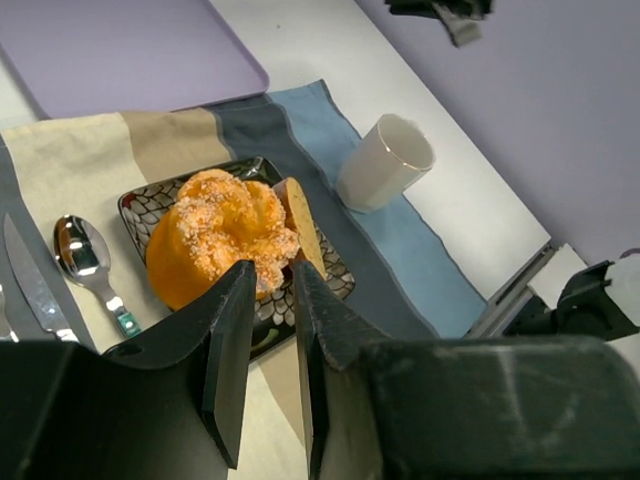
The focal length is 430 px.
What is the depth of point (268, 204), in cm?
38.2
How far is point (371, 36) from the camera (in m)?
0.853
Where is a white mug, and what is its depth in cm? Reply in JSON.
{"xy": [392, 157], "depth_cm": 47.4}
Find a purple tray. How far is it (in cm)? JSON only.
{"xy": [90, 48], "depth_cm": 49.9}
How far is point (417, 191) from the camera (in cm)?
64.8
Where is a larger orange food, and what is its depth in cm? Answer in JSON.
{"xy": [225, 220], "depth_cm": 35.8}
